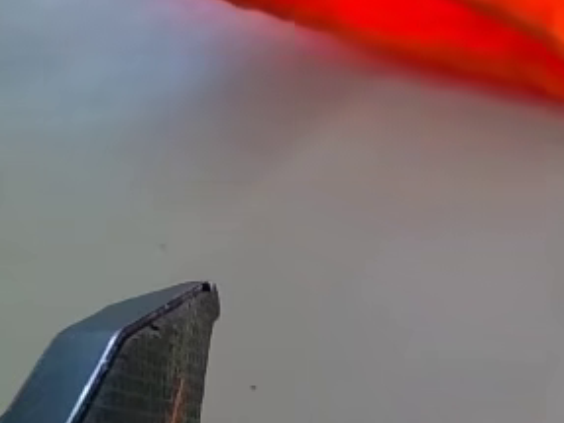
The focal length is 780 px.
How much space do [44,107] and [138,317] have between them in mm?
162

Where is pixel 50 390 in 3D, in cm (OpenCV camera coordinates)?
(-2.0, 1.6, 7.1)

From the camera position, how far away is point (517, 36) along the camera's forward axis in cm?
19.9

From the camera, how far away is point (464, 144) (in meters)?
0.202

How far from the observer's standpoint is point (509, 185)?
0.624 ft

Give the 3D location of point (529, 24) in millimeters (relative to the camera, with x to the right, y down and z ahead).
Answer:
(62, -47, 191)

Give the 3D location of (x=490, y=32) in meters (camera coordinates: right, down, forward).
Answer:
(0.055, -0.047, 0.202)

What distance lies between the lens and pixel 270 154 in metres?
0.208

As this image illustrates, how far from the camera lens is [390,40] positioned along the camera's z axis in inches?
8.43

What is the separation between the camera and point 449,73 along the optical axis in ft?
0.726

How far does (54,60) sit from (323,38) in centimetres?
7.9

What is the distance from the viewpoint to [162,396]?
8.3cm

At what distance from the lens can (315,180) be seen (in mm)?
198

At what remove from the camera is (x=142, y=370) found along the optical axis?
0.259ft
